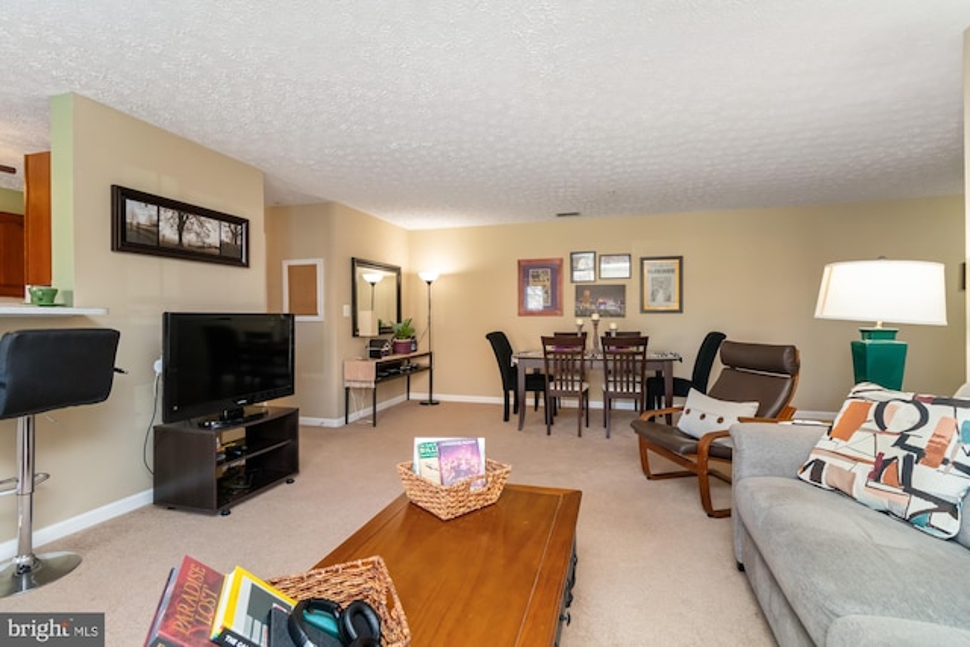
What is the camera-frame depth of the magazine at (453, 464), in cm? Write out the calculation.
Edges: (412, 461), (485, 461)
Actual size across the view ≈ 28.1 cm
Size in pixels = 485 - 412 = 73 px
Focal length ≈ 440 px
Distance from the camera = focal length * actual size / size in pixels = 440 * 28.1 / 73 = 169.4 cm
